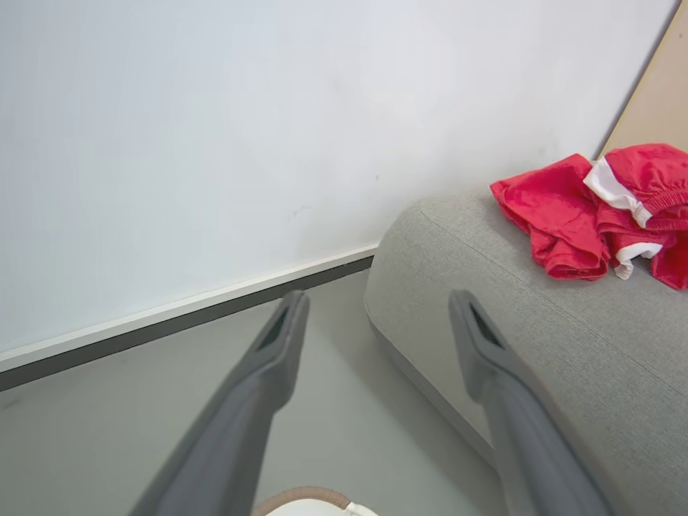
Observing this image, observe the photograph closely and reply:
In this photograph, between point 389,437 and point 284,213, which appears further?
point 284,213

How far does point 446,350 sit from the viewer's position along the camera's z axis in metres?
0.482

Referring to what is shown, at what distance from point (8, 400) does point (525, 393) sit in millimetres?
733

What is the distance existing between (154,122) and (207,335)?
384mm

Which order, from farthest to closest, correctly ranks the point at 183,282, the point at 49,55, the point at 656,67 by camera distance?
the point at 656,67 → the point at 183,282 → the point at 49,55

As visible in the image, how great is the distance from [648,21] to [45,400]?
1.735 m

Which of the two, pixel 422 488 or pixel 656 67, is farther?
pixel 656 67

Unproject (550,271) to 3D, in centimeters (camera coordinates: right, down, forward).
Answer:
(23.9, 1.5, 38.3)

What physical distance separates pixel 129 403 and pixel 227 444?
61.2 cm

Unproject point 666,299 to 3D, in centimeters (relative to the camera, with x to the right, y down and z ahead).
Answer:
(37.4, 4.8, 36.4)

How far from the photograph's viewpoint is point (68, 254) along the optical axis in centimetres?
49.7

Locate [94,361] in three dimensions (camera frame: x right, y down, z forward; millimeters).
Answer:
(-420, 175, 600)

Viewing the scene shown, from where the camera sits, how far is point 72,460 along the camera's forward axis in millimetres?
474

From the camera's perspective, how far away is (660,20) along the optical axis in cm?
100.6

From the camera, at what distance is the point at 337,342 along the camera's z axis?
2.336ft

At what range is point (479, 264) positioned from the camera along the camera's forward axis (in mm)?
442

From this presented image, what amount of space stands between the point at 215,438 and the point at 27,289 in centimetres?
58.9

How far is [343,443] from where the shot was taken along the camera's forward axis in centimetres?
54.6

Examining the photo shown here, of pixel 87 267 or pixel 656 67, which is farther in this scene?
pixel 656 67

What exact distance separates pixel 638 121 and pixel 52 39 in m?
1.526

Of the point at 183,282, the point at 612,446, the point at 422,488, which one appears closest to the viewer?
the point at 612,446

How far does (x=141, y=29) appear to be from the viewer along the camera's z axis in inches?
16.30

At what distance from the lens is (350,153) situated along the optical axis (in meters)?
0.691
